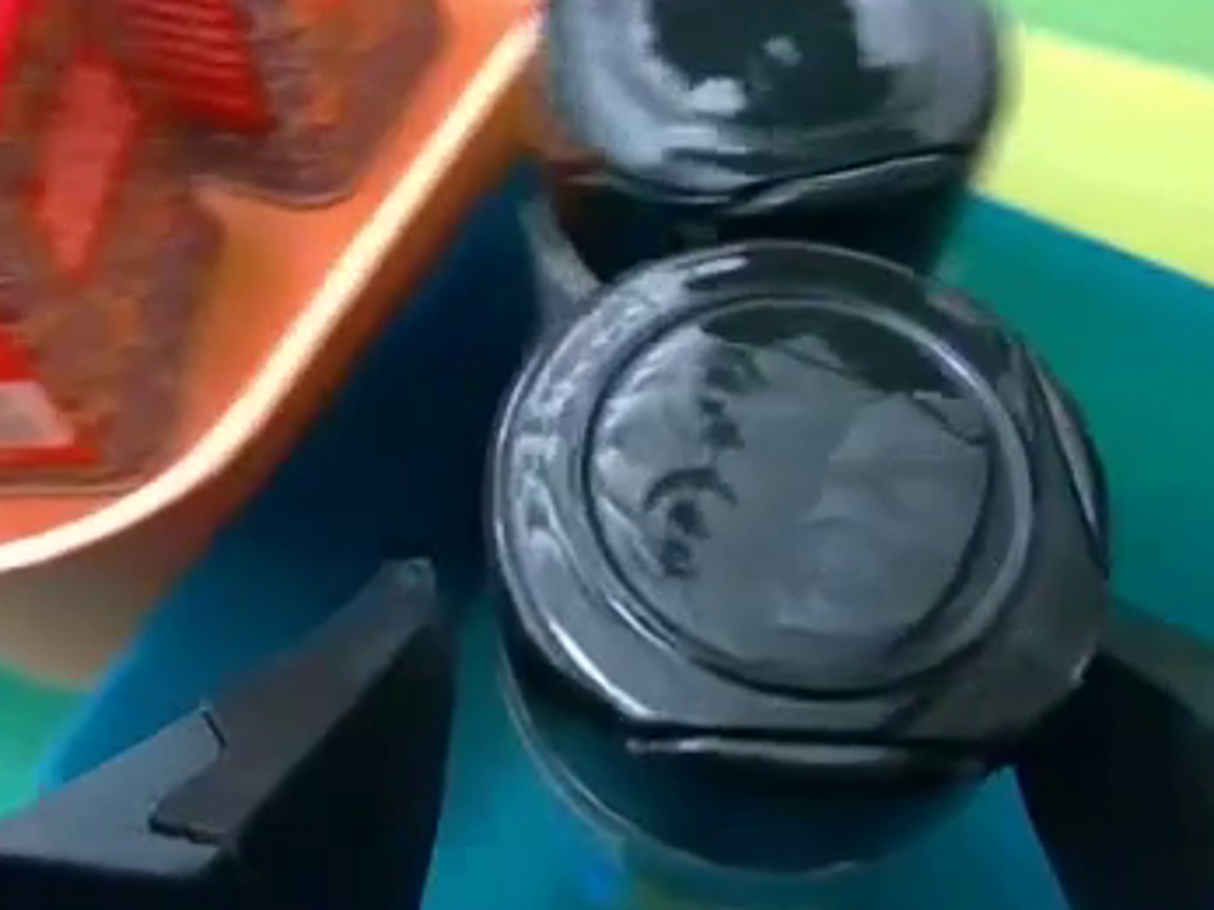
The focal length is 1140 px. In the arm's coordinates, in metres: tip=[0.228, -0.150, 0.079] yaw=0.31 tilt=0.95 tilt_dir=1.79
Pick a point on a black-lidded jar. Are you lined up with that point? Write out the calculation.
Black-lidded jar: at (788, 533)
Going straight down, the gripper lands at: (720, 620)
Error right in the image ≈ -0.003 m
Error up in the image ≈ -0.010 m, after correcting for the viewing angle (in raw pixels, the point is above the landing spot)
Image right, in the arm's axes = (cos(yaw), sin(yaw)) = (cos(0.31), sin(0.31)) = (0.952, 0.305)
Image up, in the arm's axes = (-sin(yaw), cos(yaw)) = (-0.305, 0.952)
Move = error right × image right + error up × image up = -0.003 × (0.952, 0.305) + (-0.010) × (-0.305, 0.952) = (0.000, -0.010) m
New position = tip + move = (0.228, -0.150) + (0.000, -0.010) = (0.228, -0.160) m
Length of the move = √(0.000² + (-0.010)²) = 0.010 m
Lined up (within 0.02 m)? 0.010 < 0.02, so yes
